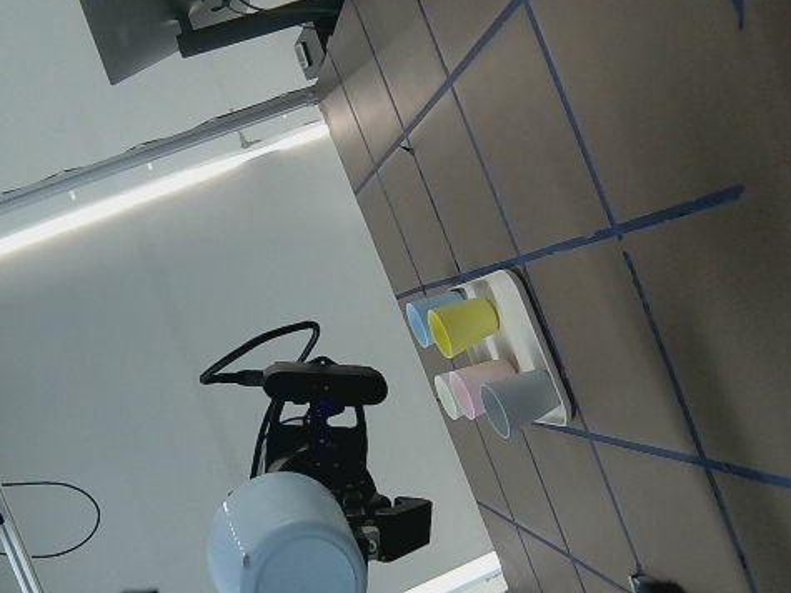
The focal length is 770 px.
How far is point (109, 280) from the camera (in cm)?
247.2
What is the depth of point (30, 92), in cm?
257.3
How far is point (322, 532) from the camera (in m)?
0.366
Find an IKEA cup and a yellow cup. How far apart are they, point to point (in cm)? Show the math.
IKEA cup: at (463, 380), depth ≈ 112.6 cm
Yellow cup: at (460, 325), depth ≈ 111.7 cm
Gap in the image plane ≈ 8.1 cm
Depth gap = 112.6 - 111.7 = 0.9 cm
Straight-line distance = sqrt(gap in the image plane^2 + depth gap^2) = sqrt(8.1^2 + 0.9^2) = 8.1 cm
